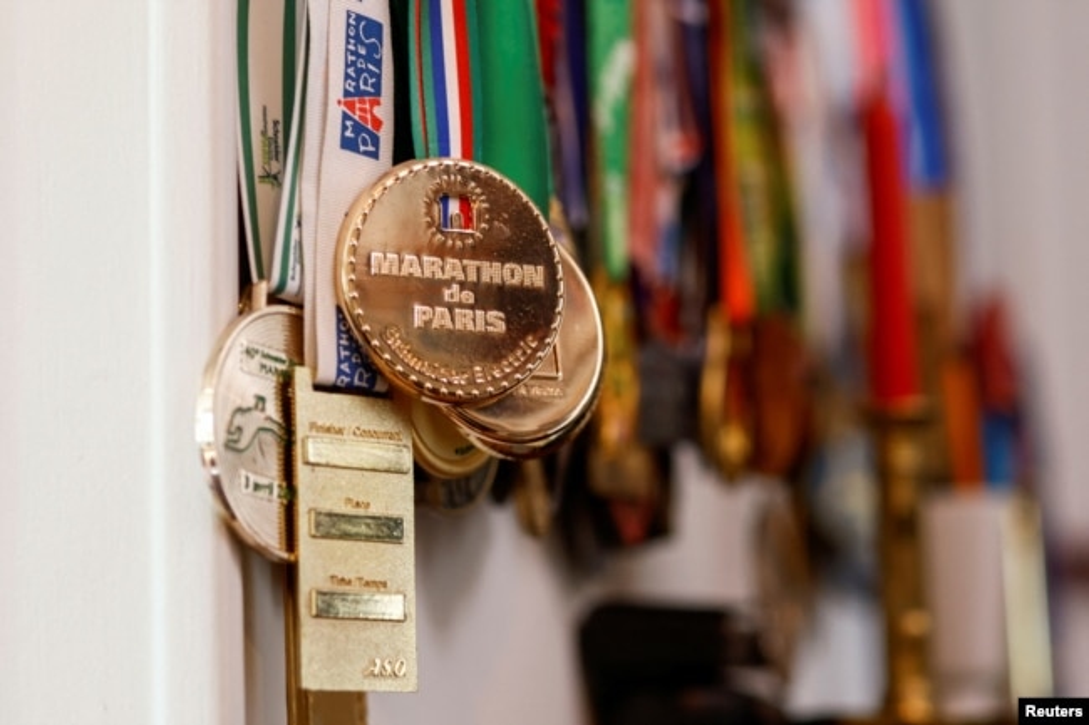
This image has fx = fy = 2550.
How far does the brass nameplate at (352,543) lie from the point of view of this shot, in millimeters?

The brass nameplate at (352,543) sits about 671 millimeters away.

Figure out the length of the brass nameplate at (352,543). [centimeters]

Around 7.8 centimeters long.

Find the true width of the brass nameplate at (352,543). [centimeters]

I'd put it at 3.1 centimeters.

